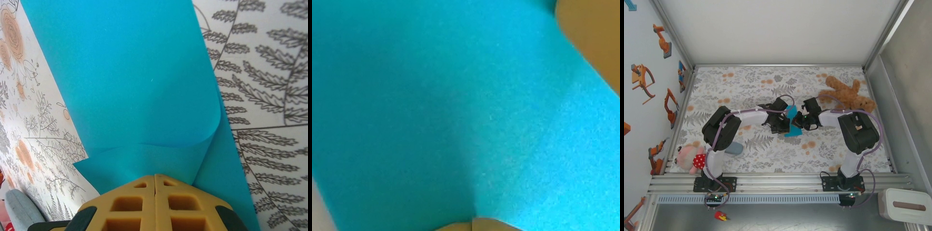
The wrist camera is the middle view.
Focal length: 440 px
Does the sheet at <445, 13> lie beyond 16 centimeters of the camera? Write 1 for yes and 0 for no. 0
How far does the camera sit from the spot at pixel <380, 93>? 7.0 centimeters
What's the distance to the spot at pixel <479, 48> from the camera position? 7.5 centimeters
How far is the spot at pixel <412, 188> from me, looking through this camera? 8.2 centimeters
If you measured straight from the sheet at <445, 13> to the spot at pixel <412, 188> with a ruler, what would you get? 3.3 centimeters
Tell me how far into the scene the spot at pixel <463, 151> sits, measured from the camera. 8.4 centimeters
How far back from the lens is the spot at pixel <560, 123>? 9.4 centimeters
